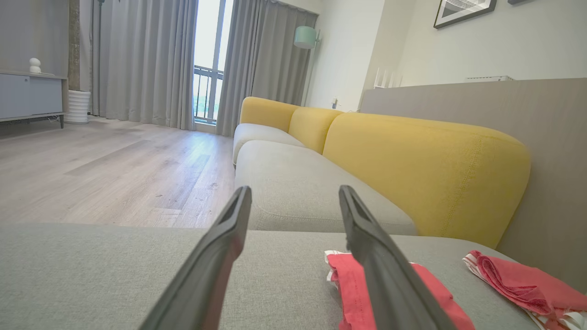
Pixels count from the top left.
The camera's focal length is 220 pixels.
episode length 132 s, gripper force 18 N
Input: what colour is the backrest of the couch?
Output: The backrest is yellow.
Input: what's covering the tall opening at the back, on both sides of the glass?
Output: grey curtains
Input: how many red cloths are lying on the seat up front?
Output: two
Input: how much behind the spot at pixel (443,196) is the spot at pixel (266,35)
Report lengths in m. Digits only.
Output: 2.56
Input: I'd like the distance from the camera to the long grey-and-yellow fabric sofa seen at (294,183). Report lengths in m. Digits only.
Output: 0.77
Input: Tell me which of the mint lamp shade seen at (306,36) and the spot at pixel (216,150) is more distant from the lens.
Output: mint lamp shade seen at (306,36)
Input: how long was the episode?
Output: 132 s
